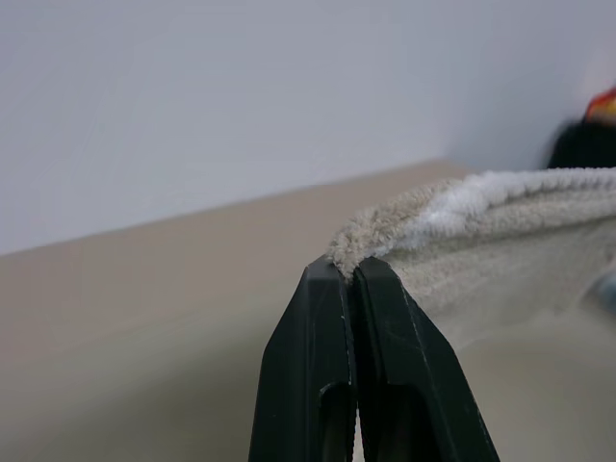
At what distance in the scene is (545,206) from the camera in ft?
0.379

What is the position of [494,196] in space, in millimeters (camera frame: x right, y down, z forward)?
(51, -10, 104)

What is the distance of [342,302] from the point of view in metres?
0.072

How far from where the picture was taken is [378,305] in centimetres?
7.1

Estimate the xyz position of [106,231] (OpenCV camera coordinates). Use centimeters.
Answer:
(-25.6, -0.1, 48.1)

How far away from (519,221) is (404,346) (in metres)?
0.071

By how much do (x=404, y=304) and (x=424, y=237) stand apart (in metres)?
0.034

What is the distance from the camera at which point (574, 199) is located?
0.120 m

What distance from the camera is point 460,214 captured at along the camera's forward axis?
0.334 feet

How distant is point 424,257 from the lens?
107 mm

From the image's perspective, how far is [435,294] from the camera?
122 mm

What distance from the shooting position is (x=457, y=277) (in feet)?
0.407

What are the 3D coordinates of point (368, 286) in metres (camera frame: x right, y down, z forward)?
(0.012, 0.011, 0.076)

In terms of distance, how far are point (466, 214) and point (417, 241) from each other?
0.016m

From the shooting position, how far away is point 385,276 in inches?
3.10

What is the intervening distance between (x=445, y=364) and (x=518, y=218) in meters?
0.068
